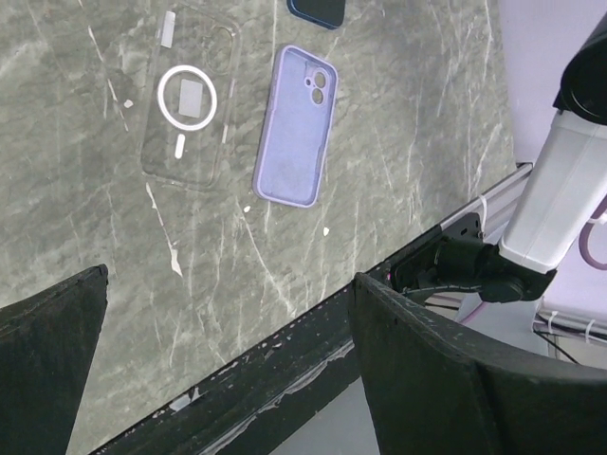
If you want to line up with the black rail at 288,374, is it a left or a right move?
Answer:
Right.
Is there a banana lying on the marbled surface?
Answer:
No, there isn't.
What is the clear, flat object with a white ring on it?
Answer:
It is a clear phone case.
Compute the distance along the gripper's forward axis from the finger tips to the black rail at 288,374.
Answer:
Around 7.7 cm.
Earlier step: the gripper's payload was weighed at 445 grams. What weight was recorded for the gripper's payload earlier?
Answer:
The payload was recorded as 445 grams.
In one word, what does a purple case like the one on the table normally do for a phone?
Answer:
Protect
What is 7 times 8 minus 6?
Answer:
It is 50.
